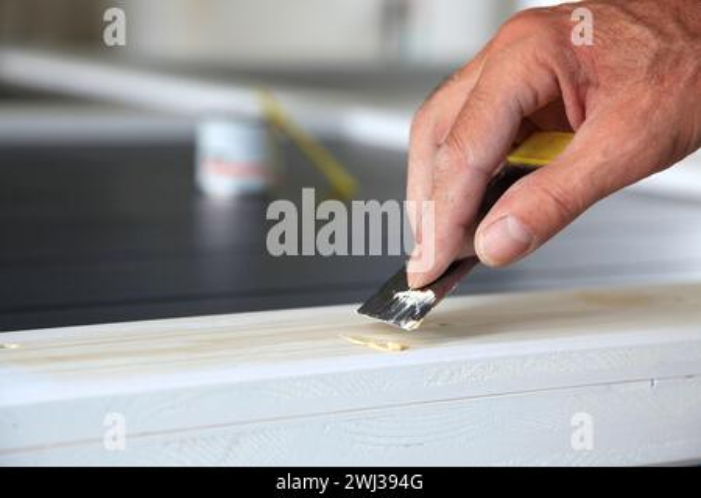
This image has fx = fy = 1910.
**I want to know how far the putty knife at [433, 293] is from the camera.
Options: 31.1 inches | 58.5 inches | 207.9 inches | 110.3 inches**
31.1 inches

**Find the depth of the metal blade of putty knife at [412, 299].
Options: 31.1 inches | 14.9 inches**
31.1 inches

